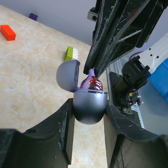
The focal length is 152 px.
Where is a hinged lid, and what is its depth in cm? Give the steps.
Location: (67, 74)
Endpoints: (65, 90), (69, 60)
Apparent span = √((69 − 65)² + (90 − 60)²) = 30 px
Physical span ≈ 2.4 cm
Distance = focal length × physical span ÷ apparent span = 152 × 2.4 ÷ 30 = 12.2 cm
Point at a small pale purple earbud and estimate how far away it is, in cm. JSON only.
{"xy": [91, 73], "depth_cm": 12.6}
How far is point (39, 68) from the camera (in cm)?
47.4
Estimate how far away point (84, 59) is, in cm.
62.3
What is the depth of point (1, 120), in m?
0.324
